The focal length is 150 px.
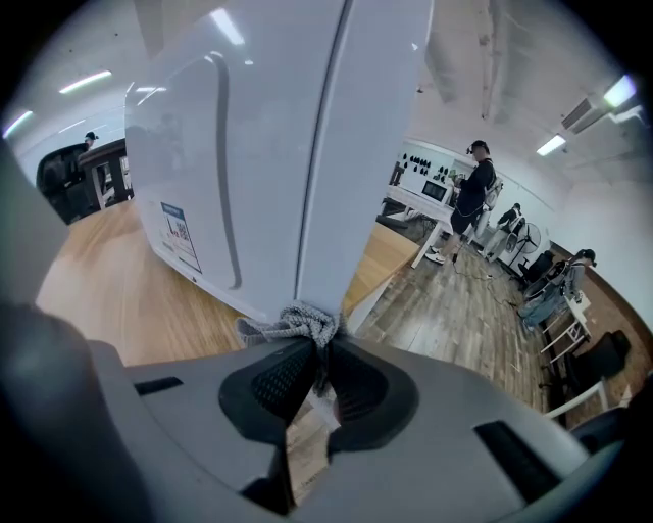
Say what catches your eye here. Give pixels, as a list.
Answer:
- printed label (181, 234)

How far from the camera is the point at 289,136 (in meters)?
0.061

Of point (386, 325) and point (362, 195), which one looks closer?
point (362, 195)

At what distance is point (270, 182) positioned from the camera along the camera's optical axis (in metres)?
0.076

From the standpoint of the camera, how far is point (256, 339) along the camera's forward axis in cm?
10.2

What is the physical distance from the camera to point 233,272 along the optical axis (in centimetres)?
11.7

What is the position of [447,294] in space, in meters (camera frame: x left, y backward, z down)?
(-1.387, -1.486, 0.407)

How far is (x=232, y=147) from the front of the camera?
6.9 cm

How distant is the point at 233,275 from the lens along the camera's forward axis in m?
0.118

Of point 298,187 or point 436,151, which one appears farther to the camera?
point 436,151

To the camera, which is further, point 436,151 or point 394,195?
point 436,151

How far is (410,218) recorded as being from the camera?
10.974 ft

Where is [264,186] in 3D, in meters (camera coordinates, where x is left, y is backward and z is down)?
(0.034, -0.078, -0.040)

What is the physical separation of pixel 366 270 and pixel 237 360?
0.263 meters

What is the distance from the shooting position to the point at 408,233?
2.756m

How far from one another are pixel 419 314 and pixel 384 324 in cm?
41.2

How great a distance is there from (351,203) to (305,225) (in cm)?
2.8

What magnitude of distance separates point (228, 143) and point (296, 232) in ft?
0.223
